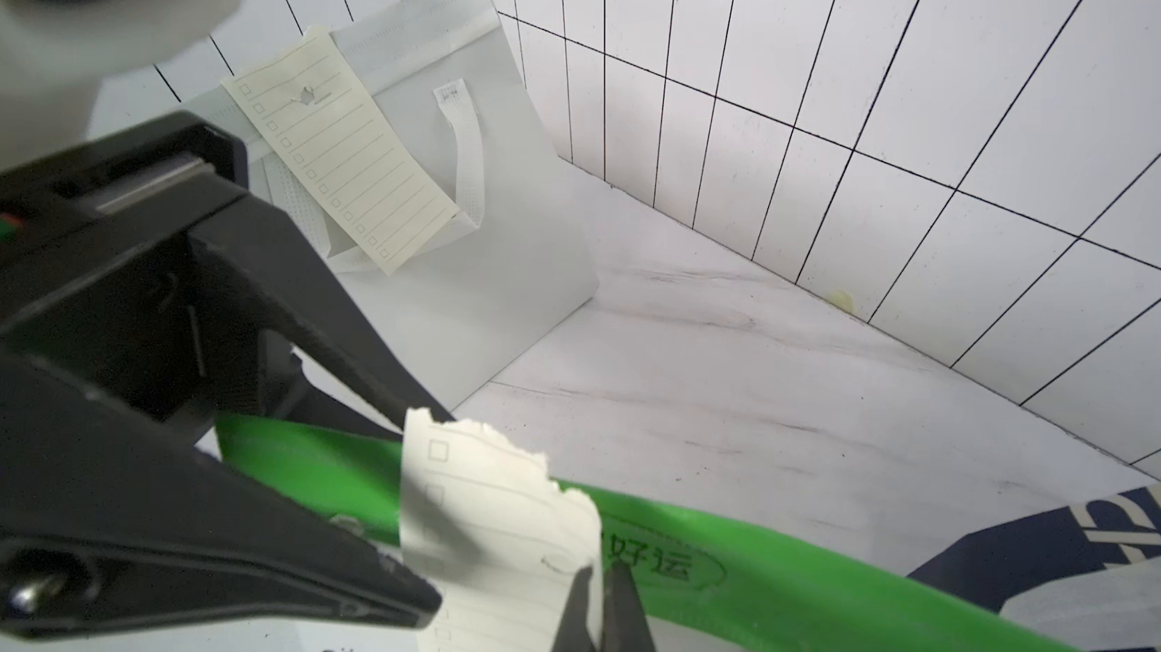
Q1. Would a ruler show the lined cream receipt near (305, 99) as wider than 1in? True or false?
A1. True.

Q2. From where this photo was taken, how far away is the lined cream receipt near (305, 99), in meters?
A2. It's 0.285m away.

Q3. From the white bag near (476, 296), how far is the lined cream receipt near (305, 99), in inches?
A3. I'd say 6.5in.

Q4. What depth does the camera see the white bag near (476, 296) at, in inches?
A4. I'd say 15.0in.

